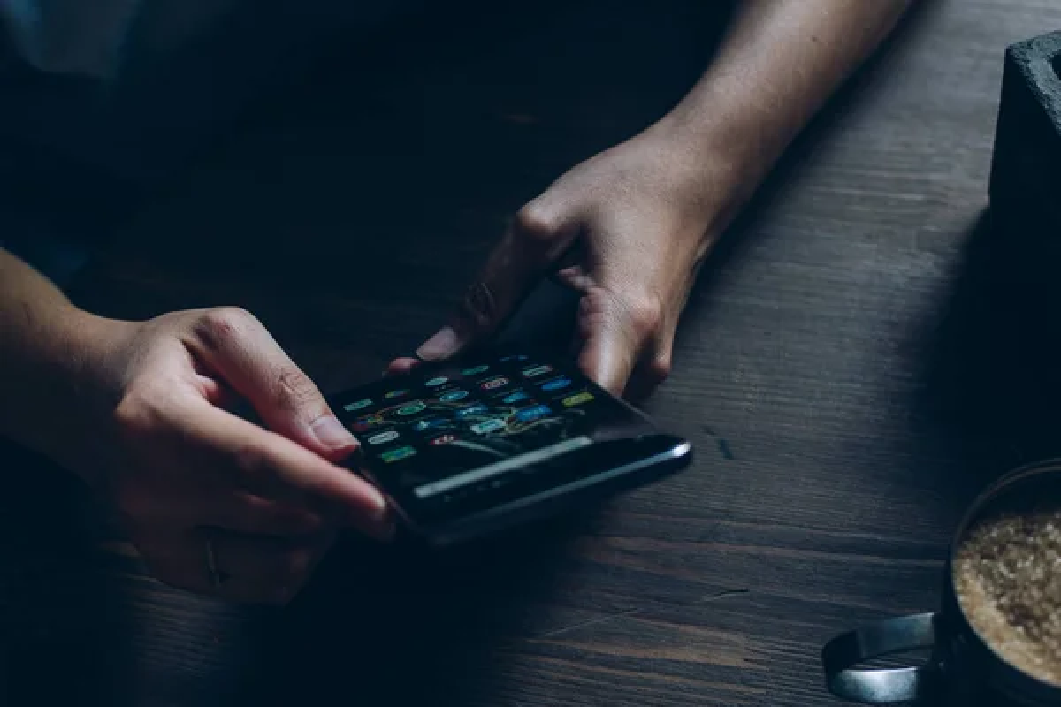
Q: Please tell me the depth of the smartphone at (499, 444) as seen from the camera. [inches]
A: 23.5 inches.
